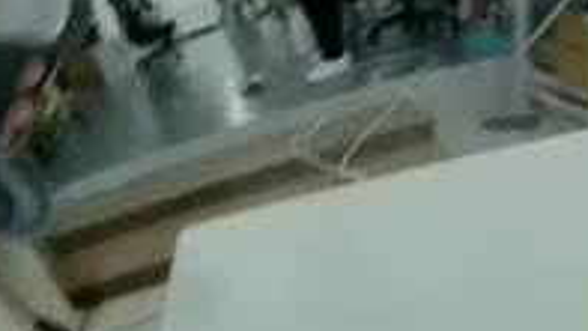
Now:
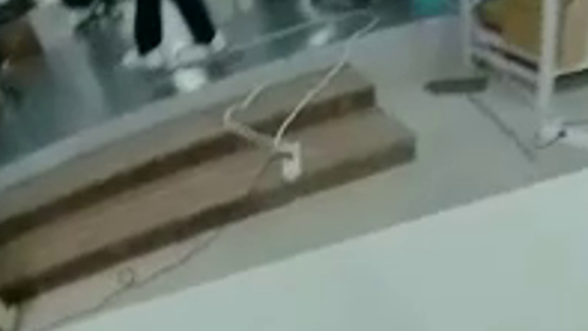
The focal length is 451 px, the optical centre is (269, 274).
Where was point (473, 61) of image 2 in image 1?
[528, 100]
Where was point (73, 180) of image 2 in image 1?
[142, 197]
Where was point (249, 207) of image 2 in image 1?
hidden
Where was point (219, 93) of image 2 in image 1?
[285, 122]
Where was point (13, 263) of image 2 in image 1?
[80, 271]
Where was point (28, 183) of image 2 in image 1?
[97, 197]
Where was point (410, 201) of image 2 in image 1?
hidden
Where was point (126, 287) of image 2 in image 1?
hidden
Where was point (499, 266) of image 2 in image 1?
out of view
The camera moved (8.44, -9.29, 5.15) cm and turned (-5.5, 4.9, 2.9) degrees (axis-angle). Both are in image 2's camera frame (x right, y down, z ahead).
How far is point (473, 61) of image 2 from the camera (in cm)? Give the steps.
In image 1: (528, 100)
Lens distortion: too large to triangulate
Estimated depth ~ 205.5 cm
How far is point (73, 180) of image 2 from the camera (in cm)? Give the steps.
In image 1: (142, 197)
Lens distortion: too large to triangulate
Estimated depth ~ 183.2 cm
